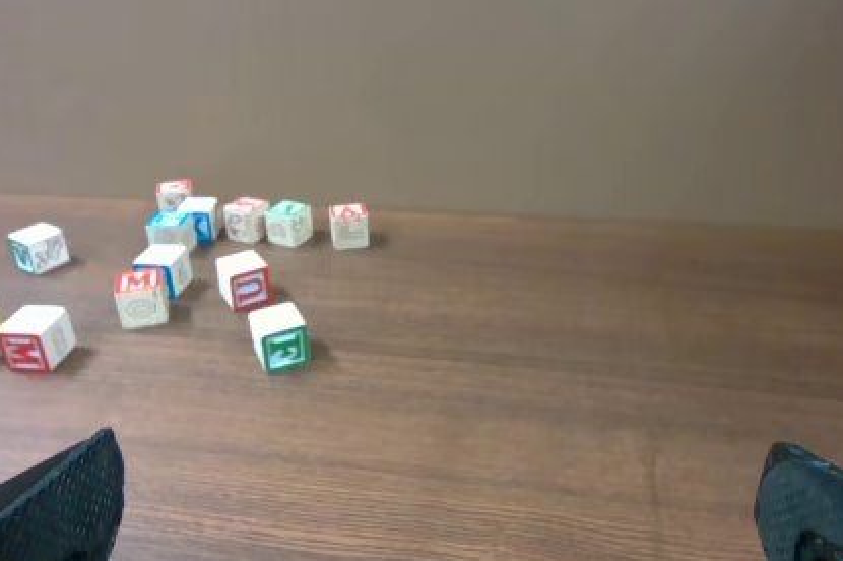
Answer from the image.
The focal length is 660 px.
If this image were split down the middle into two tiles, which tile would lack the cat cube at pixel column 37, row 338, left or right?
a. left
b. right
b.

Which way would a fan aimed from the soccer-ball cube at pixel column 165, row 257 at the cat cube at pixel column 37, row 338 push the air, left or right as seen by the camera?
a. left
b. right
a.

